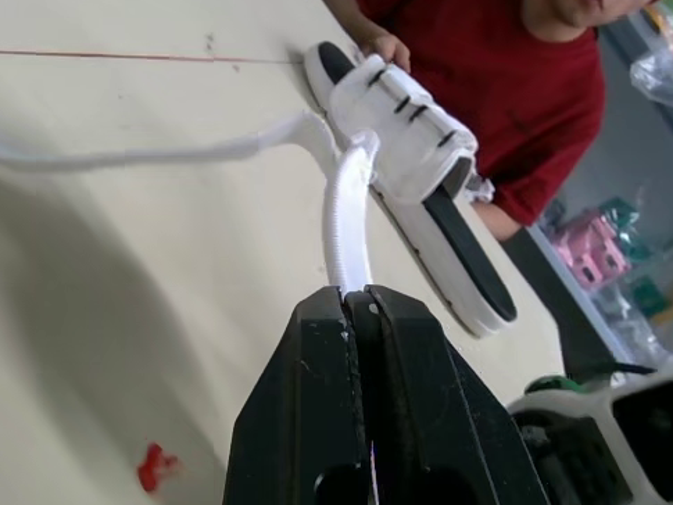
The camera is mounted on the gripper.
Estimate the distance between the camera and the spot at column 539, row 120. (in cm) No need to be exact.
The spot at column 539, row 120 sits about 96 centimeters away.
How far is the spot at column 404, row 340 to the spot at column 539, row 120 in cm? No need to be exact.
About 97 centimeters.
Can you see whether the spot at column 661, row 373 or the spot at column 482, row 421 is farther from the camera?
The more distant is the spot at column 661, row 373.
Which of these is closer to the viewer: the spot at column 401, row 247 or the spot at column 75, row 419?
That's the spot at column 75, row 419.
Quick one: depth of the spot at column 404, row 340 in cm? No need to be exact.
About 7 centimeters from the camera.
what depth is the spot at column 237, row 437 at
(in cm) No need to be exact.
The camera is 6 centimeters from the spot at column 237, row 437.
How much is the distance from the spot at column 237, row 437 to the spot at column 661, row 373 in cm? No need to be exact.
My estimate is 21 centimeters.
